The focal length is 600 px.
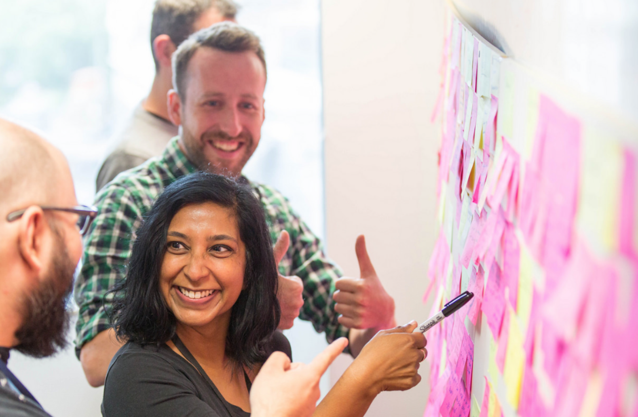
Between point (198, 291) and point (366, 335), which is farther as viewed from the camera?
point (366, 335)

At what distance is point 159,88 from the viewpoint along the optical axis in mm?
2229

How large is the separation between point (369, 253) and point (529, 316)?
1.35 m

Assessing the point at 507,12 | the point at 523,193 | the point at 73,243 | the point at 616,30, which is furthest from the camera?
the point at 73,243

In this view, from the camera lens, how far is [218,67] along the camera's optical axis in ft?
5.86

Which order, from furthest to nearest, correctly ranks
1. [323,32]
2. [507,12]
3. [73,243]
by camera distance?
[323,32]
[73,243]
[507,12]

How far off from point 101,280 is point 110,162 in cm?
82

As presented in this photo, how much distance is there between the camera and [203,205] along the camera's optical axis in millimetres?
1014

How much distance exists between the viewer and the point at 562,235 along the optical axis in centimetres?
48

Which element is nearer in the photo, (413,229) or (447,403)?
(447,403)

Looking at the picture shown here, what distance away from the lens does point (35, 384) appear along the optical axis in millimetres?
2193

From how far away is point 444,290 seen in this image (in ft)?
4.20

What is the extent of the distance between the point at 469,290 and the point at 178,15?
1.66 meters

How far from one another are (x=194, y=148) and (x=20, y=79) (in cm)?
96

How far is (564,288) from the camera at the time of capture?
45 centimetres

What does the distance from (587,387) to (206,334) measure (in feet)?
2.44

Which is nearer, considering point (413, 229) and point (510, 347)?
point (510, 347)

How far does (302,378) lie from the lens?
84 centimetres

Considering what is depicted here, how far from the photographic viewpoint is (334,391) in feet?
2.93

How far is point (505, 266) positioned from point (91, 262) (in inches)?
43.0

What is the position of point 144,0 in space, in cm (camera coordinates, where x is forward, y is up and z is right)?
(220, 76, -64)

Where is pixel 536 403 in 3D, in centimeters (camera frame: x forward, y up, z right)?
(58, -19, 21)

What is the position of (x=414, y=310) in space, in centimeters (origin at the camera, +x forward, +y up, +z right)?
(192, -33, 31)
